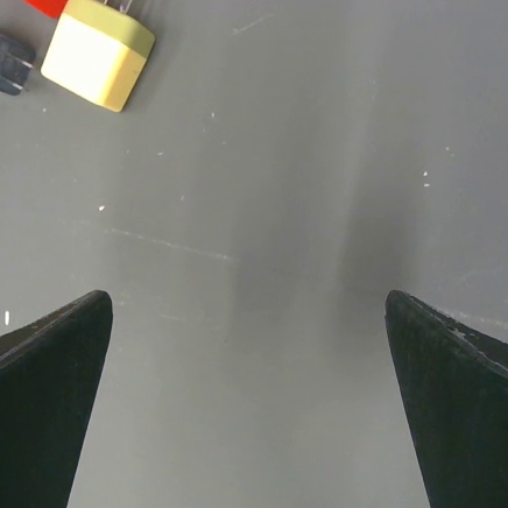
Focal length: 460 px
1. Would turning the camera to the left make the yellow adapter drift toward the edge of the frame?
No
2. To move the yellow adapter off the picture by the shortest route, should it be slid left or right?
Left
